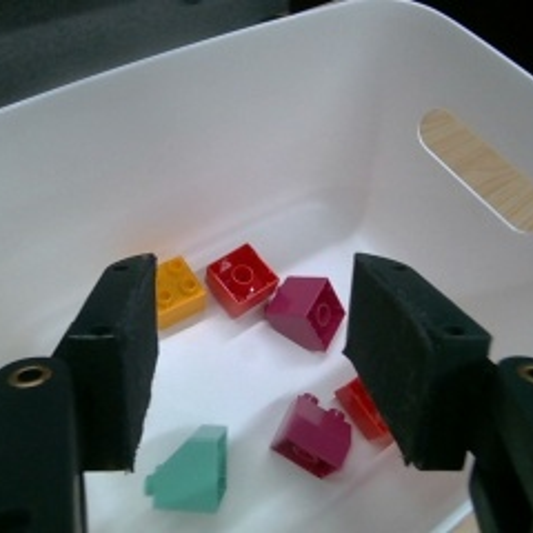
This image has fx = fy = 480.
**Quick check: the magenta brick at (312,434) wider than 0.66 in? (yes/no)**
Yes

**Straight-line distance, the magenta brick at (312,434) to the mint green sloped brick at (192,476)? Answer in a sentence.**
I'd say 2.4 in.

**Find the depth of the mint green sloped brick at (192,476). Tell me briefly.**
9.0 in.

